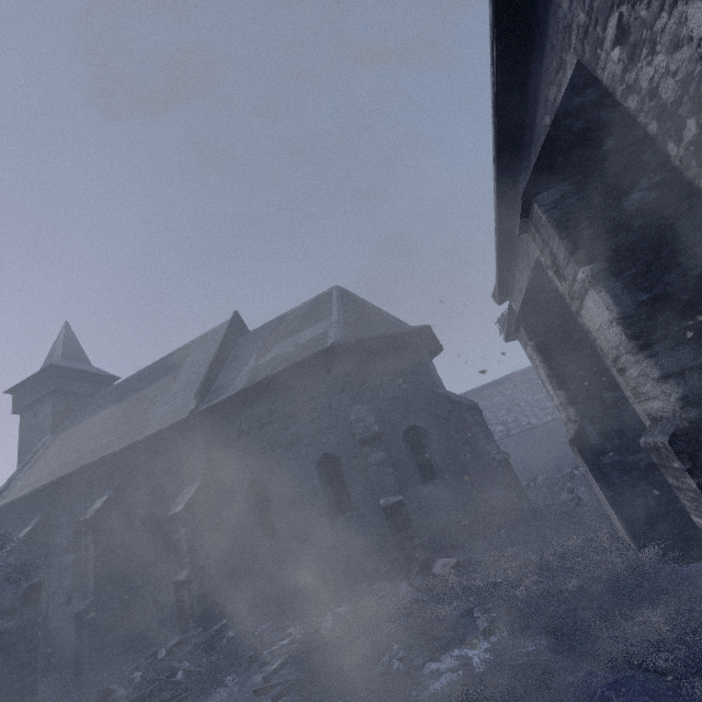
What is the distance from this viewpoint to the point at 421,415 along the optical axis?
12.0 meters

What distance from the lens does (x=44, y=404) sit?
21.3 meters

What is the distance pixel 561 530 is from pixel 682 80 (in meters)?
9.35

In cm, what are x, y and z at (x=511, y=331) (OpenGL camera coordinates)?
(808, 96, -1764)

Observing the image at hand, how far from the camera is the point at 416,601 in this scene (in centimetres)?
728

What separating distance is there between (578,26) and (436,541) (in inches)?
438

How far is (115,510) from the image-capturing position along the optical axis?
13500 mm

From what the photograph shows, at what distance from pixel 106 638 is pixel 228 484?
19.8ft

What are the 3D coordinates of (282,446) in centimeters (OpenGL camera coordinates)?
(-237, -331, -1212)

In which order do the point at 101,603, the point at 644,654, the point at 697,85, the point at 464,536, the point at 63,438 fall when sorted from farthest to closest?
the point at 63,438, the point at 101,603, the point at 464,536, the point at 644,654, the point at 697,85

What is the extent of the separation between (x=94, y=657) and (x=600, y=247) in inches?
660

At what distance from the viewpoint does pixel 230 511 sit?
12281 millimetres

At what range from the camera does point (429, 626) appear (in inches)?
223

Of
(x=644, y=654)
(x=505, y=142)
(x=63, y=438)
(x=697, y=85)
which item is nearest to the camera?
(x=697, y=85)

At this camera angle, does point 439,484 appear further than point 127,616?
No

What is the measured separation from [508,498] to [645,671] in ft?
23.0

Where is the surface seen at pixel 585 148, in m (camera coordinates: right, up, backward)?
(2.29, 1.98, -3.43)

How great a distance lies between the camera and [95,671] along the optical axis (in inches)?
417

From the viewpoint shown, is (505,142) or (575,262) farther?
(505,142)

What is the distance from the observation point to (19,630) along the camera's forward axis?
324 inches

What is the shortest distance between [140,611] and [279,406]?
28.1 ft

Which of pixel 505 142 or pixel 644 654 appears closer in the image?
pixel 644 654

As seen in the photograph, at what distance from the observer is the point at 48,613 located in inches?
542
